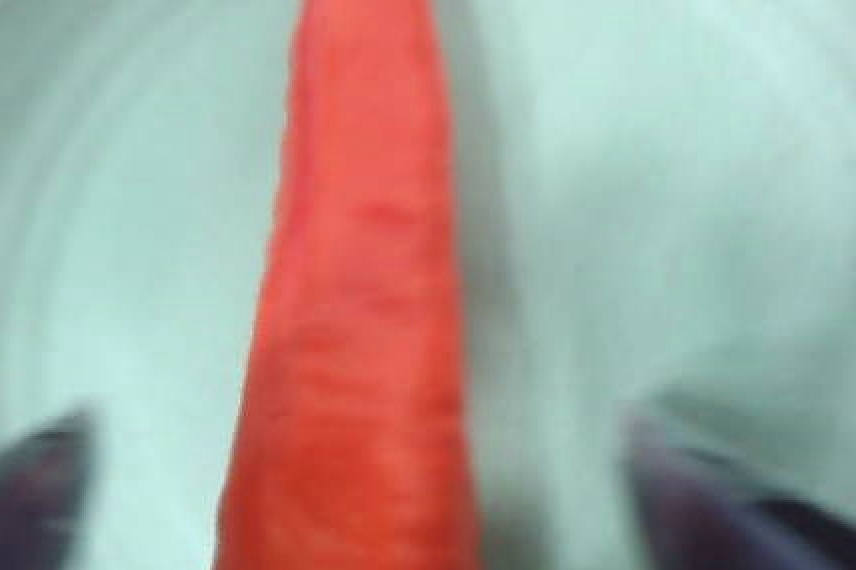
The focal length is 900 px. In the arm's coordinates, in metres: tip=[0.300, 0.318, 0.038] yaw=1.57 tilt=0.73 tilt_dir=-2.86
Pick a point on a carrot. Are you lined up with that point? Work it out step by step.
Carrot: pixel (357, 357)
Where the gripper would land if lowered straight down: (361, 427)
Error right in the picture ≈ 0.003 m
Error up in the picture ≈ 0.008 m
Picture right, in the arm's axes = (cos(yaw), sin(yaw)) = (cos(1.57), sin(1.57)) = (0.001, 1.000)
Picture up, in the arm's axes = (-sin(yaw), cos(yaw)) = (-1.000, 0.001)
Move = error right × picture right + error up × picture up = 0.003 × (0.001, 1.000) + 0.008 × (-1.000, 0.001) = (-0.008, 0.003) m
New position = tip + move = (0.300, 0.318) + (-0.008, 0.003) = (0.292, 0.321) m
Distance to move = √((-0.008)² + 0.003²) = 0.009 m
Lined up (within 0.02 m)? 0.009 < 0.02, so yes
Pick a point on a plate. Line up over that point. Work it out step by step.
Plate: pixel (747, 177)
Where the gripper would land if lowered straight down: (361, 427)
Error right in the picture ≈ 0.062 m
Error up in the picture ≈ 0.043 m
Picture right, in the arm's axes = (cos(yaw), sin(yaw)) = (cos(1.57), sin(1.57)) = (0.001, 1.000)
Picture up, in the arm's axes = (-sin(yaw), cos(yaw)) = (-1.000, 0.001)
Move = error right × picture right + error up × picture up = 0.062 × (0.001, 1.000) + 0.043 × (-1.000, 0.001) = (-0.043, 0.062) m
New position = tip + move = (0.300, 0.318) + (-0.043, 0.062) = (0.257, 0.380) m
Distance to move = √((-0.043)² + 0.062²) = 0.075 m
Already lined up (within 0.02 m)? 0.075 ≥ 0.02, so no
